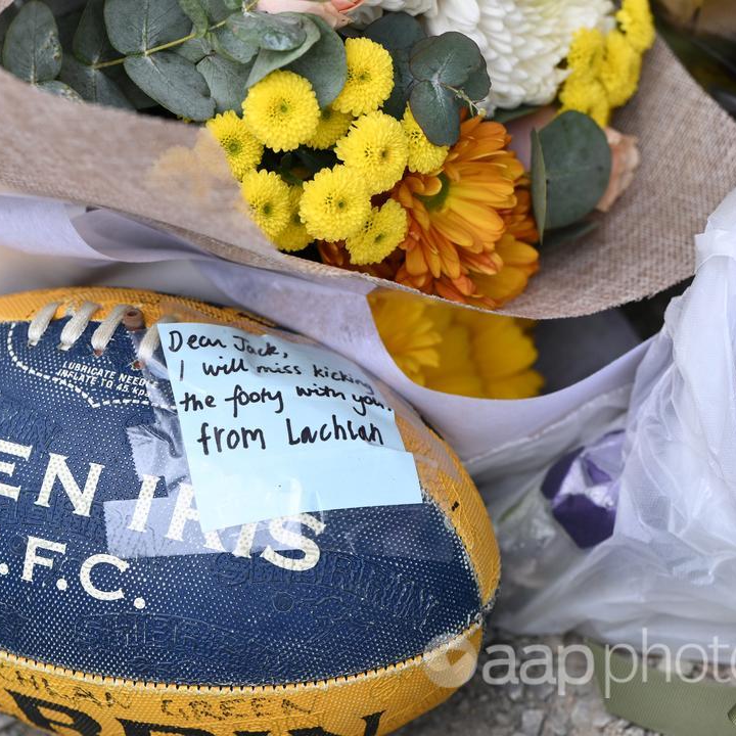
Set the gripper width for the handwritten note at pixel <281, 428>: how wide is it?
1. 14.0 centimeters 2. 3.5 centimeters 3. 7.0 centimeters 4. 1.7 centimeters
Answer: 3
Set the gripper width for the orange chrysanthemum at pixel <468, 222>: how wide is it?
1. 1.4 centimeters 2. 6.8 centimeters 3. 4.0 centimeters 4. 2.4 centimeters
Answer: 2
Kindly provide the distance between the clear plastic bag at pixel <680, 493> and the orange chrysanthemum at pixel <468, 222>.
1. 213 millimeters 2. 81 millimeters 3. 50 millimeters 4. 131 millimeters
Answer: 4
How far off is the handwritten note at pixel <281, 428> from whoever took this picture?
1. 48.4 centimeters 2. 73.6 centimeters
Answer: 1
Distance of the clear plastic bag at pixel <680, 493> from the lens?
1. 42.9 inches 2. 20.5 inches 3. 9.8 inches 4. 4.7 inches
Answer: 2
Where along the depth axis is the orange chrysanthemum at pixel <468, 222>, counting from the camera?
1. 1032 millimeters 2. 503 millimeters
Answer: 2
